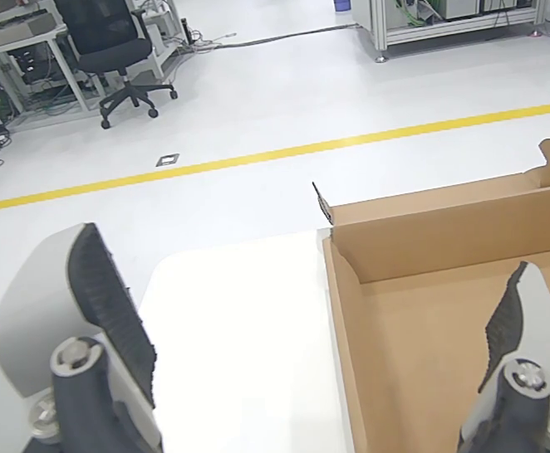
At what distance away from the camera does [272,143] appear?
7.576 ft

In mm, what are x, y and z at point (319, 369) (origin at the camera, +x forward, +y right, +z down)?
(344, 39, 126)

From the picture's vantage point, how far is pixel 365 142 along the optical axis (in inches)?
81.92

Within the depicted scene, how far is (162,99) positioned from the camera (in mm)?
3300

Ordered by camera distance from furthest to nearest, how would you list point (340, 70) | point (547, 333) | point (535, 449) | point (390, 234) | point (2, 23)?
point (2, 23) > point (340, 70) > point (390, 234) > point (547, 333) > point (535, 449)

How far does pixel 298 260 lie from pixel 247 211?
139.4 cm

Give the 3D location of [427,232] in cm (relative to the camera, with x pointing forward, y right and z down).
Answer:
(37.9, 14.9, 0.6)

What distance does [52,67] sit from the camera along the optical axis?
379.6cm

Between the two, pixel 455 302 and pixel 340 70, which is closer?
pixel 455 302

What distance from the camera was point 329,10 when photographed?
4.186m

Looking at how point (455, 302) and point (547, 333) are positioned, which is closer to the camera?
point (547, 333)

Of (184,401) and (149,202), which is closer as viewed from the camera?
(184,401)

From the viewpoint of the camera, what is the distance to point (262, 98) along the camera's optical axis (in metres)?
2.856

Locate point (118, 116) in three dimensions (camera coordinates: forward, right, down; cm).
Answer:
(316.9, -120.6, -84.8)

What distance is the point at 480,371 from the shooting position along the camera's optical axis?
11.59 inches

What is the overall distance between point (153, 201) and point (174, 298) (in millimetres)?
1724

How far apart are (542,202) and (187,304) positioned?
0.377m

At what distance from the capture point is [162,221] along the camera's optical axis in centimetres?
193.1

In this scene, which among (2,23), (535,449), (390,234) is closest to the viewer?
(535,449)

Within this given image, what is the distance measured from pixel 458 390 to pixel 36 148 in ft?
11.341

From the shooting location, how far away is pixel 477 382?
0.288 m

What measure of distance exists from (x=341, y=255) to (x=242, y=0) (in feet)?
18.854

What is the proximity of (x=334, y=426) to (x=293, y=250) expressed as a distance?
219mm
